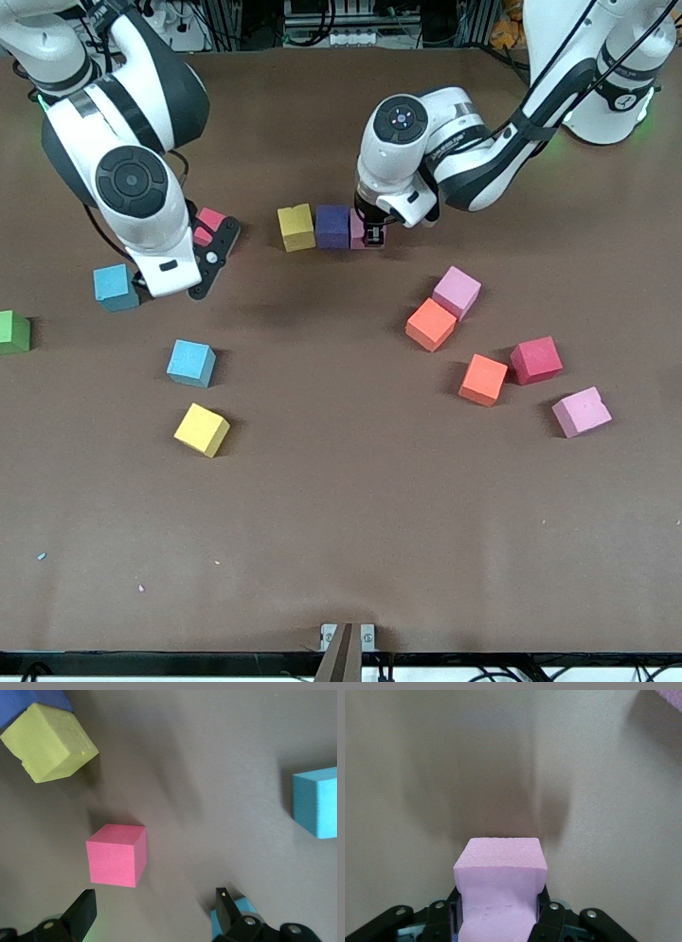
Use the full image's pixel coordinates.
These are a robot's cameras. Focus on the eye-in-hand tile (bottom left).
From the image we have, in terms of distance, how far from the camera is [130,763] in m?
0.262

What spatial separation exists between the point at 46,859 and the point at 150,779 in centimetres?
22.5

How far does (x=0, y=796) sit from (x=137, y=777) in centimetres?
22.2

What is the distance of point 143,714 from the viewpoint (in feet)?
0.787

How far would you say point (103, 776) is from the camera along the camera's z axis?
273 mm

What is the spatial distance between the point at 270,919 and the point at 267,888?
5.6 cm

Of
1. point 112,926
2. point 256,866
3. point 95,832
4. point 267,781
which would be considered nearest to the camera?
point 267,781

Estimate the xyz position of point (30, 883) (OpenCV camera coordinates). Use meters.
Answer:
(-0.245, 0.118, 0.355)

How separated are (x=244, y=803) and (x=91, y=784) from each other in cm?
20.5

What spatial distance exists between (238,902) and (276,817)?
135 mm

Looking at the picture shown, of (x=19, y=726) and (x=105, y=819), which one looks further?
(x=105, y=819)

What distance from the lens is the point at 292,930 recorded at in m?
0.094

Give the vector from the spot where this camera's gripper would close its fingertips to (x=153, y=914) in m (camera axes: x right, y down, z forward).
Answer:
(-0.015, 0.102, 0.169)

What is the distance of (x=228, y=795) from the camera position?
0.839 feet

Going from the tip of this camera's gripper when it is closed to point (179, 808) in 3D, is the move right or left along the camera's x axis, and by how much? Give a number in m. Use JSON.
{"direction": "right", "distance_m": 0.024}

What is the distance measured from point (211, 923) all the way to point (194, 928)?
2.9 centimetres

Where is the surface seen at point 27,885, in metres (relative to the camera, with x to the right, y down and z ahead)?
(-0.253, 0.121, 0.357)

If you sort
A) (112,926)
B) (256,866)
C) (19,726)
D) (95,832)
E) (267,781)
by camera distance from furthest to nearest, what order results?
(112,926)
(95,832)
(256,866)
(267,781)
(19,726)

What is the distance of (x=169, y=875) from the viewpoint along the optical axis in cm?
30.6

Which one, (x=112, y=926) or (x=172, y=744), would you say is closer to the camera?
(x=172, y=744)

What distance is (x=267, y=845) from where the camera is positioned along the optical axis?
0.879 ft

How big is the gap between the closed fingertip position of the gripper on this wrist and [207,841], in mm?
134

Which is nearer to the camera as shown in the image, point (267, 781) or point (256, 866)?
point (267, 781)

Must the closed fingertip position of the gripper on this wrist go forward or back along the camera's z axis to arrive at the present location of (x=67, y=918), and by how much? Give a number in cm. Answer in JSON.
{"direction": "back", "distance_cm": 5.1}

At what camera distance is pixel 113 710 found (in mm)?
243

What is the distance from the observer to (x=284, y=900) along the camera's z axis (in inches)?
11.39

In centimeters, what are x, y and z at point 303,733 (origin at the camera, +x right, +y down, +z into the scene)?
(14.8, -9.2, 22.3)
